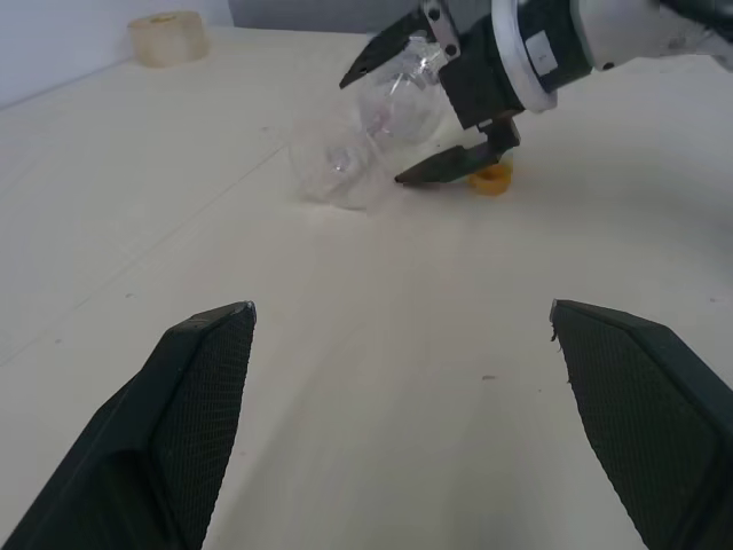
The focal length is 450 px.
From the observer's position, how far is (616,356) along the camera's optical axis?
3.05 inches

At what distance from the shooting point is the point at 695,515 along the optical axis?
60 mm

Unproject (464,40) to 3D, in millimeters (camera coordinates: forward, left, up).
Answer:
(256, -53, 133)

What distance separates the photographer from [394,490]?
0.182m

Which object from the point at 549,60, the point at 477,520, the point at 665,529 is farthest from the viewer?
the point at 549,60

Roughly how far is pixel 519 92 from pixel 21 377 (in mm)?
323

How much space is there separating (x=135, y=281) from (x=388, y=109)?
209mm

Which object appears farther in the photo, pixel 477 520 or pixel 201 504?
pixel 477 520

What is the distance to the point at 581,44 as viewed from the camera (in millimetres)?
237

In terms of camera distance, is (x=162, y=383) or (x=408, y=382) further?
(x=408, y=382)

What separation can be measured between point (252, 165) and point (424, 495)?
32.8 centimetres

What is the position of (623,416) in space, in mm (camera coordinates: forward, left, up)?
(75, -43, -24)

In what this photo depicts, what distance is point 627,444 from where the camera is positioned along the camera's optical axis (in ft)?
0.243

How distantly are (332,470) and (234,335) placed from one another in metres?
0.125

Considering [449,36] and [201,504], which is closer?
[201,504]

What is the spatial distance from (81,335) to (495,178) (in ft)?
0.964

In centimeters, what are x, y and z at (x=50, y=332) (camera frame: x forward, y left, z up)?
(27.0, 19.7, -3.7)

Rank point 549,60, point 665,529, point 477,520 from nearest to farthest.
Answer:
point 665,529, point 477,520, point 549,60

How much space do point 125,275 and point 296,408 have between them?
6.79 inches

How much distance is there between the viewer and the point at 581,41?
0.236 m

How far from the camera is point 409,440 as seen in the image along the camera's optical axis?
7.88 inches

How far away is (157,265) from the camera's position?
0.313 metres

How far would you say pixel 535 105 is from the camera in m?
0.258
